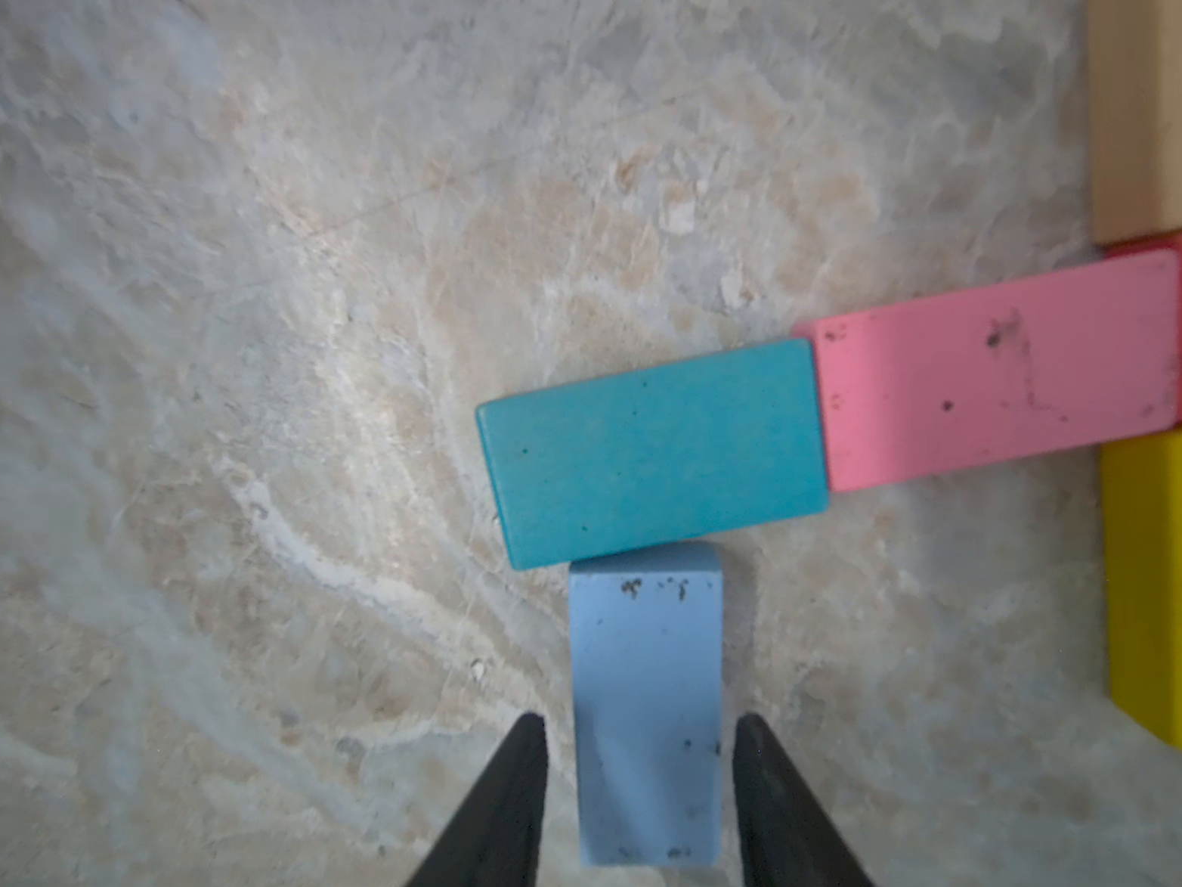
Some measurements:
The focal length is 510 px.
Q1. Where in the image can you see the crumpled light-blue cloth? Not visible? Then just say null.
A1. null

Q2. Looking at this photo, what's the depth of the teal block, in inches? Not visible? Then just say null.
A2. 4 inches.

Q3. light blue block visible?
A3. Yes.

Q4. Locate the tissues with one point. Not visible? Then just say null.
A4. null

